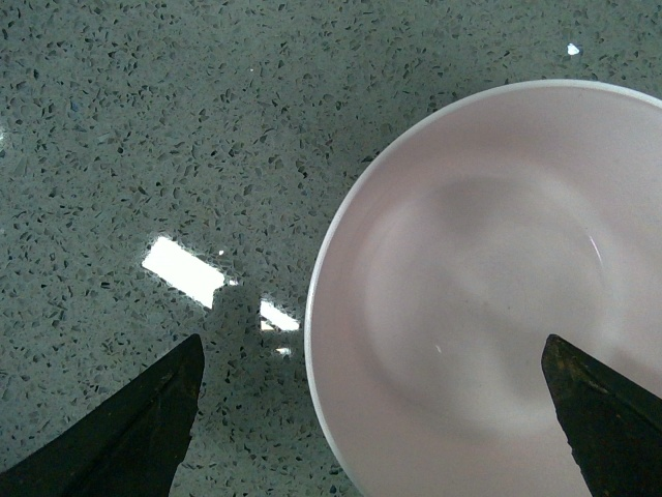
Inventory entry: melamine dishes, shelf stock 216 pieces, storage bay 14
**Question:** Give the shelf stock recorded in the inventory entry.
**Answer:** 216 pieces

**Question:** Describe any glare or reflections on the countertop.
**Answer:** Bright white reflections left of centre

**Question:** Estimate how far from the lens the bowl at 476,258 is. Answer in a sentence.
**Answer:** In camera coordinates, the bowl at 476,258 has a depth of 5.4 inches.

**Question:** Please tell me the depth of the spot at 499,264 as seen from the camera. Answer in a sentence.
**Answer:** The depth at the spot at 499,264 is 5.4 inches.

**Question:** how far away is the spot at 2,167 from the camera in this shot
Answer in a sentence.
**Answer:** The distance between the camera and the spot at 2,167 comes out to 5.4 inches.

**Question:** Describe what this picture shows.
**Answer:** A pale pink bowl, partly cut off by the right edge, sits on a shiny speckled grey surface, with two dark gripper fingers reaching in from the bottom corners.

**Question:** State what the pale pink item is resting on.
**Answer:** The pale pink bowl is on a speckled grey surface.

